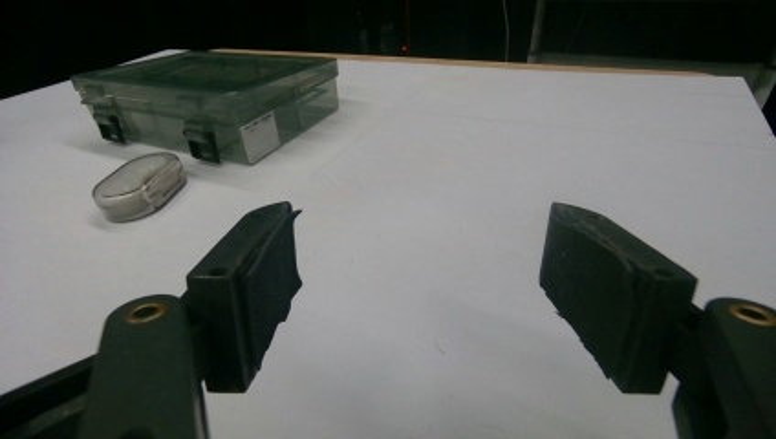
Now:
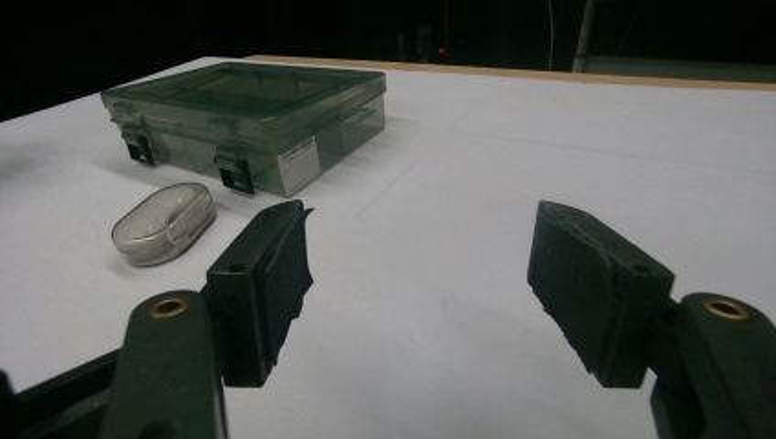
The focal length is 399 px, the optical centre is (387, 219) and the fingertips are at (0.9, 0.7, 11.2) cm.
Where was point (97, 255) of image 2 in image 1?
[77, 215]
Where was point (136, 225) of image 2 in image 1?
[114, 186]
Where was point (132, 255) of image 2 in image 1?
[111, 211]
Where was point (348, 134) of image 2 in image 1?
[304, 112]
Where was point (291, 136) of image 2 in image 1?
[252, 110]
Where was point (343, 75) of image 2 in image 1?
[298, 61]
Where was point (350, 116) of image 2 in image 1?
[305, 94]
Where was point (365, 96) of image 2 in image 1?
[318, 78]
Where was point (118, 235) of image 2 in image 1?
[97, 193]
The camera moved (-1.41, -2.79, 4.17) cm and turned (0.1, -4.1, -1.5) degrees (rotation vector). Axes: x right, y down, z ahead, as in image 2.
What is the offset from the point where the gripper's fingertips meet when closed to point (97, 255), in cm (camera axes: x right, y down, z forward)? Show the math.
Match in image 1: (77, 215)
Lens distortion: small
Corrected for the turn = (77, 215) rotated by (-0.1, 4.1, 1.5) degrees = (121, 209)
Parallax in y = 209 − 255 = -46 px
Pixels from centre = 209 − 219 = -10 px
Depth = (focal length × move down − pixels from centre × move ahead) / parallax = (399 × (-2.79) − (-10) × 4.17) / (-46) = (-1113.21 − (-41.7)) / (-46) = -1071.51 / (-46) = 23.3 cm
Right of the camera ≈ -17.1 cm
Down from the camera ≈ 2.1 cm
From the fingertips = (right, down, depth) − fingertips = (-17.1, 2.1, 23.3) − (0.9, 0.7, 11.2) = (-18.0, 1.4, 12.1) cm
Would the fingertips close on that exact spot? no
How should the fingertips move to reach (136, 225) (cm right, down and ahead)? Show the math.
Match in image 1: (114, 186)
Lens distortion: small
Corrected for the turn = (114, 186) rotated by (-0.1, 4.1, 1.5) degrees = (155, 182)
Parallax in y = 182 − 225 = -43 px
Pixels from centre = 182 − 219 = -37 px
Depth = (focal length × move down − pixels from centre × move ahead) / parallax = (399 × (-2.79) − (-37) × 4.17) / (-43) = (-1113.21 − (-154.29)) / (-43) = -958.92 / (-43) = 22.3 cm
Right of the camera ≈ -14.2 cm
Down from the camera ≈ 0.4 cm
From the fingertips = (right, down, depth) − fingertips = (-14.2, 0.4, 22.3) − (0.9, 0.7, 11.2) = (-15.1, -0.3, 11.1) cm
Would the fingertips close on that exact spot? no
